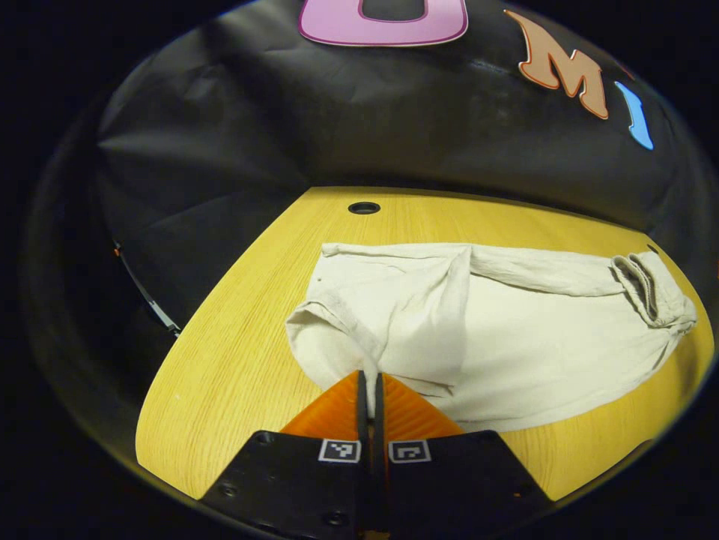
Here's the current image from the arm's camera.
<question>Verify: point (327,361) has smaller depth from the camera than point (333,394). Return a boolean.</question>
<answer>False</answer>
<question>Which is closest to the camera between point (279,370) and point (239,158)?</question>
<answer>Point (279,370)</answer>
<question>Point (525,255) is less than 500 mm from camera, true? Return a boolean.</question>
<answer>True</answer>
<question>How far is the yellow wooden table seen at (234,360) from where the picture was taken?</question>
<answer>About 157 mm</answer>
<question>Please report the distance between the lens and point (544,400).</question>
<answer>About 101 mm</answer>
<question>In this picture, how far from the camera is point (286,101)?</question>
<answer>About 303 mm</answer>
